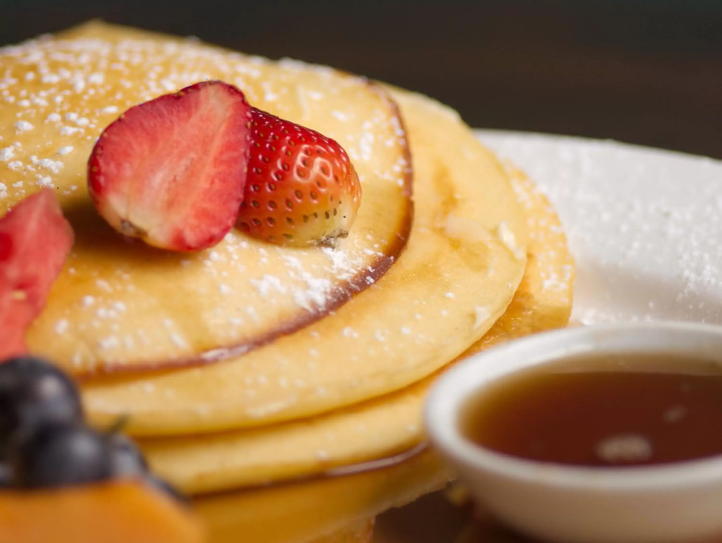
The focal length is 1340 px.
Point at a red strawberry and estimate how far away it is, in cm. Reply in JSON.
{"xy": [175, 167], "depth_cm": 26.3}
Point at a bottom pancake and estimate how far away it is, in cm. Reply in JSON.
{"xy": [379, 414], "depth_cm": 26.4}
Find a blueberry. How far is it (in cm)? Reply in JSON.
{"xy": [61, 457], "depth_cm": 20.8}
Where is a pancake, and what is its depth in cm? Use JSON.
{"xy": [368, 325], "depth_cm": 27.5}
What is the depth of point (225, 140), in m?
0.269
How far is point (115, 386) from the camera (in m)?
0.248
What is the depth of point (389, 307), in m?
0.282
